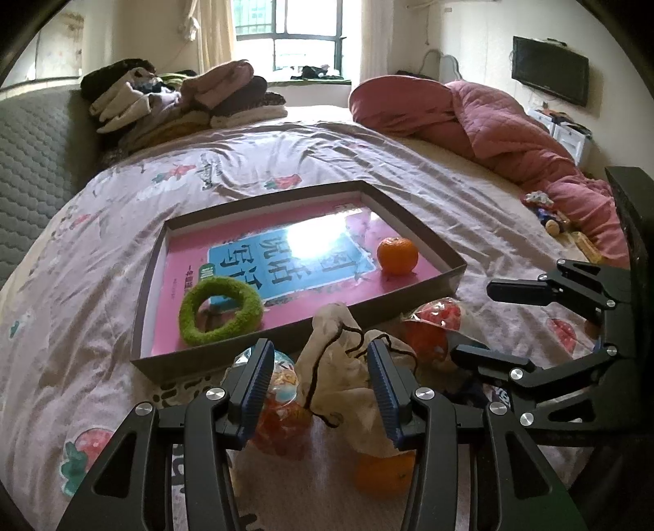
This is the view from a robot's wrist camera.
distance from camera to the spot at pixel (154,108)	769 millimetres
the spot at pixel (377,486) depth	102 millimetres
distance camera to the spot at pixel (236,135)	686 millimetres
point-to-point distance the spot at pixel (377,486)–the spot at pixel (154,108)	1397 millimetres
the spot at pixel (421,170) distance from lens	483 millimetres
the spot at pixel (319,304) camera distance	220 millimetres
